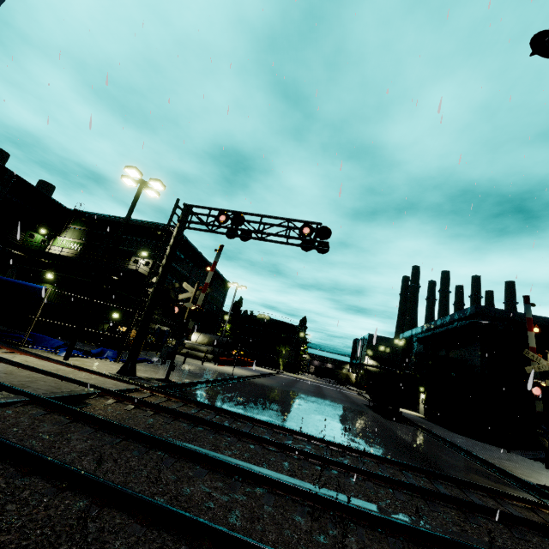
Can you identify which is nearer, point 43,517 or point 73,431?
point 43,517

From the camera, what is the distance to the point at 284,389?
2712 cm

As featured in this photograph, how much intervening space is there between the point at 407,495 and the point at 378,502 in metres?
1.13

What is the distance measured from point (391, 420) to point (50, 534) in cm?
2470

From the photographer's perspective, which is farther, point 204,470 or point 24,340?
point 24,340

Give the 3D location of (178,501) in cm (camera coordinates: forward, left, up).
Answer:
(426, 148, -352)

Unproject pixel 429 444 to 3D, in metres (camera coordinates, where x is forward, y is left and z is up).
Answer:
(15.55, -8.77, -9.65)

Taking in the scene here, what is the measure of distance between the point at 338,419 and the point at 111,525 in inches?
619

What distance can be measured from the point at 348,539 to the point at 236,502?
6.21ft

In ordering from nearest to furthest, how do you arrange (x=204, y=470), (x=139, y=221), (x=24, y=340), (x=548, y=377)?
(x=204, y=470) < (x=548, y=377) < (x=24, y=340) < (x=139, y=221)

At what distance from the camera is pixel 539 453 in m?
18.2

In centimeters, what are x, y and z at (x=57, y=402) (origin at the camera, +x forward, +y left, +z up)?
(645, 509, -301)

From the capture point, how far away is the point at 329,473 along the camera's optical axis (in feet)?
22.9

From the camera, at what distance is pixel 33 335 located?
15562 millimetres

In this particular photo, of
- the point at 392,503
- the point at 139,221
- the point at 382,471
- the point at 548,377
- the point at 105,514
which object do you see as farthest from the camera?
the point at 139,221

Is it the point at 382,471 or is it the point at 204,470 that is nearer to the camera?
the point at 204,470

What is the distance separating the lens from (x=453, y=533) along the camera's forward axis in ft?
18.5

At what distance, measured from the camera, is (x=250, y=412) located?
12602 millimetres

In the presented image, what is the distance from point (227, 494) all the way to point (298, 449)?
10.7ft

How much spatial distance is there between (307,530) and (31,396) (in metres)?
6.84

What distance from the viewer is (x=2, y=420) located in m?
5.40

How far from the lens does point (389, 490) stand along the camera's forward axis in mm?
6852

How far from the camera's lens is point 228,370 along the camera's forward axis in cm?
2998
